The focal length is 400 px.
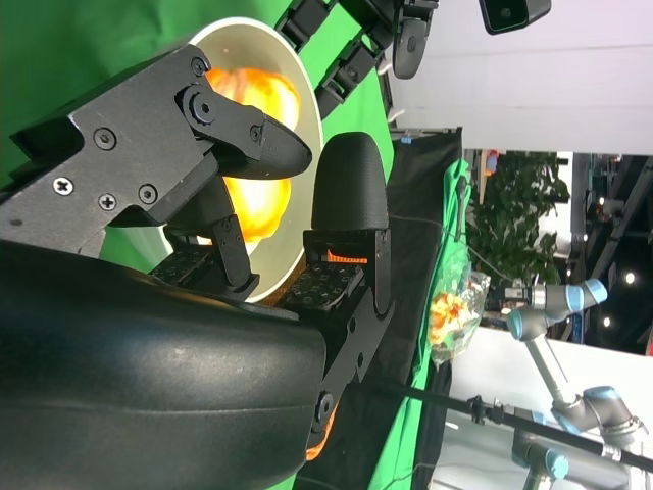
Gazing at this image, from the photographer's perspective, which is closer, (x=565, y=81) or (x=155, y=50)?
(x=155, y=50)

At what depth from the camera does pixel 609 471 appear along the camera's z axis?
1371 mm

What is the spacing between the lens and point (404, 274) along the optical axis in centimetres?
108.3

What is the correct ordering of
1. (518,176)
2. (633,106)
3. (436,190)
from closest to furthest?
(436,190) → (633,106) → (518,176)

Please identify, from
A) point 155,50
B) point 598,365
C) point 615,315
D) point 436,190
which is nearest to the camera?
point 155,50

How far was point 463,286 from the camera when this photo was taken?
3.592 ft

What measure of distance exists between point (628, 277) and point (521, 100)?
12.428ft

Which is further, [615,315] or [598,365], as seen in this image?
[615,315]

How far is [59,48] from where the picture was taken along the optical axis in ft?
0.785

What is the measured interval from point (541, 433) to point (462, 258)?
0.530m

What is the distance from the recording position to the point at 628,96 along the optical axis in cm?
231.6

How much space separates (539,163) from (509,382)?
3336 millimetres

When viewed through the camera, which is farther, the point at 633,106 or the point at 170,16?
the point at 633,106

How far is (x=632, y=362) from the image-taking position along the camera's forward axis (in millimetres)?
1669

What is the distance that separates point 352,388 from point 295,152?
86.6cm

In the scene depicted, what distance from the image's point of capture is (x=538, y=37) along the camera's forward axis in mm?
2188

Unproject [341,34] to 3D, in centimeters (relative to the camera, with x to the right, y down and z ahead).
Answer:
(1.4, -31.4, 59.0)

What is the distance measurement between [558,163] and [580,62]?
2.881m

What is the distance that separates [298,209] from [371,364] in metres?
0.691

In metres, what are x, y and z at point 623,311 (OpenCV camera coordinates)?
(3.733, 0.870, 5.021)

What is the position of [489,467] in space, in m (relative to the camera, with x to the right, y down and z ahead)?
(0.636, 0.903, 1.589)

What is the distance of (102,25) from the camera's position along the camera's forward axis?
0.262 metres

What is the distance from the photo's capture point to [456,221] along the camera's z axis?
1224 millimetres
